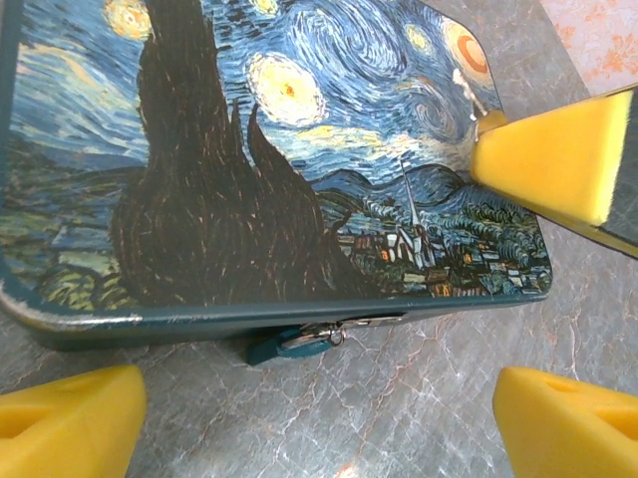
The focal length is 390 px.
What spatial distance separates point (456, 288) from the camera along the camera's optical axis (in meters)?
0.117

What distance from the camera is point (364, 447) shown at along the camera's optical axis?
16.8cm

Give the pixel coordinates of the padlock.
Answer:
(289,345)

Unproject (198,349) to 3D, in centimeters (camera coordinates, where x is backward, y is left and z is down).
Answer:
(-14.5, 4.3, 4.0)

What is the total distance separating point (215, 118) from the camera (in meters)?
0.091

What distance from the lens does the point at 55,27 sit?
77 millimetres

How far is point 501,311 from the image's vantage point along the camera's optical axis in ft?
0.820

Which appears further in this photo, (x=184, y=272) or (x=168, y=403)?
(x=168, y=403)

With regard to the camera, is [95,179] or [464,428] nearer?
[95,179]

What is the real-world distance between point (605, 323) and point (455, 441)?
0.213 meters

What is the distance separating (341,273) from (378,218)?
0.072ft

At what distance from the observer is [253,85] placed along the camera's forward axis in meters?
0.100

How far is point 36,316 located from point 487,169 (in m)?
0.121

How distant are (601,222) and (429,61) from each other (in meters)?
0.087

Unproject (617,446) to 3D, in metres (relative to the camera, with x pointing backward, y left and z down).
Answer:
(-0.059, -0.046, 0.031)

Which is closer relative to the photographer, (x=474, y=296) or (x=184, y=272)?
(x=184, y=272)

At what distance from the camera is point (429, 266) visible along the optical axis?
4.48 inches

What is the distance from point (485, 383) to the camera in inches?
8.70
